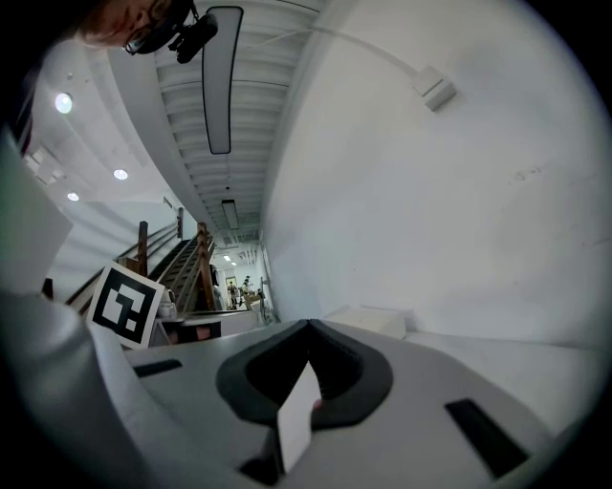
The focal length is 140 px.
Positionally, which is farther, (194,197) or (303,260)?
(194,197)

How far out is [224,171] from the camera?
184.3 cm

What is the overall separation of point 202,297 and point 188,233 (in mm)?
3251

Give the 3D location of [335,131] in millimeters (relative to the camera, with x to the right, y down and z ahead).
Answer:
(123, -524, 544)

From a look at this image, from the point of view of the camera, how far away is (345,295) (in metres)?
0.670

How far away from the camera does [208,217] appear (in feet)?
9.404

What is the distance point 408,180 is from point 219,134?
1.459 m

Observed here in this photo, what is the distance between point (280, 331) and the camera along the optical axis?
0.288 feet

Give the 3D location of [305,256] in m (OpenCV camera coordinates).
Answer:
(-0.018, 0.072, 1.081)

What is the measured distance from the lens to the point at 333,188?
642mm

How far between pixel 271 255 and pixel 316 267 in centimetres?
180.2

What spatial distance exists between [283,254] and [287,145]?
1.177 metres

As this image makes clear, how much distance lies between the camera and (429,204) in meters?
0.284

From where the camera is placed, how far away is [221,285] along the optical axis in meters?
4.070

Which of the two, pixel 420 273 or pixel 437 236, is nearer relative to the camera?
pixel 437 236

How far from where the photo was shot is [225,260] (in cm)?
427.8

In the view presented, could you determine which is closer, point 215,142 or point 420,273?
point 420,273
